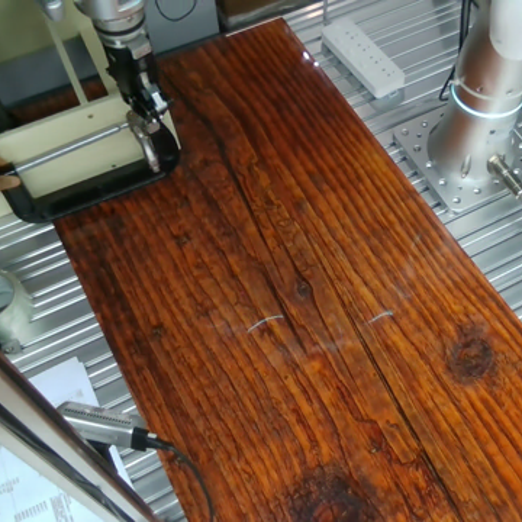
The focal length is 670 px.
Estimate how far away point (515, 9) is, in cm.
90.8
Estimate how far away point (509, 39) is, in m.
0.961
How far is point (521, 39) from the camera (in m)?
0.962
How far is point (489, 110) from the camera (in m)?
1.096
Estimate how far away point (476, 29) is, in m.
1.005
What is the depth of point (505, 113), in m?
1.105
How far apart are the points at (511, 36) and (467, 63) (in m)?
0.105
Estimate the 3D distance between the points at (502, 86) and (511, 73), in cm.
2.8
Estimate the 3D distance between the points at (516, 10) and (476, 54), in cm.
11.9
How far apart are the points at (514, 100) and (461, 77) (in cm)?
9.3
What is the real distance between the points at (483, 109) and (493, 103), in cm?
2.1
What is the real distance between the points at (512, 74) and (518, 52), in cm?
4.4
